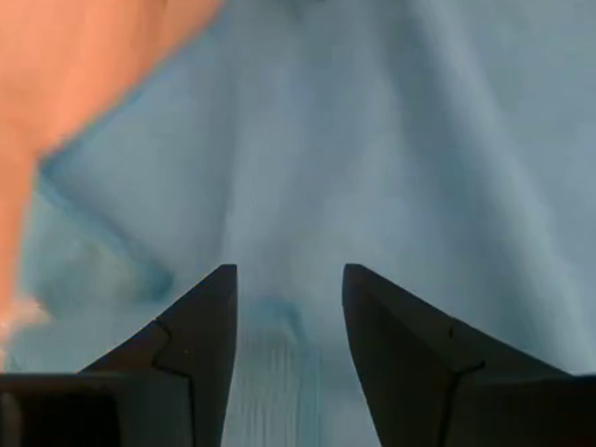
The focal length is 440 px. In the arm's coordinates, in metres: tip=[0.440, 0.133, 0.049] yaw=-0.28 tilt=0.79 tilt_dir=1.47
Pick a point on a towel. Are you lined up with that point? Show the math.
Towel: at (271, 346)
Spot straight below the gripper: (314, 319)
Gap right in the picture ≈ -0.016 m
Gap up in the picture ≈ -0.009 m
Picture right, in the arm's axes = (cos(yaw), sin(yaw)) = (cos(-0.28), sin(-0.28)) = (0.961, -0.276)
Picture up, in the arm's axes = (-sin(yaw), cos(yaw)) = (0.276, 0.961)
Move = gap right × picture right + gap up × picture up = -0.016 × (0.961, -0.276) + (-0.009) × (0.276, 0.961) = (-0.018, -0.004) m
New position = tip + move = (0.440, 0.133) + (-0.018, -0.004) = (0.422, 0.129) m
Length of the move = √((-0.018)² + (-0.004)²) = 0.018 m
Lined up (within 0.02 m)? 0.018 < 0.02, so yes
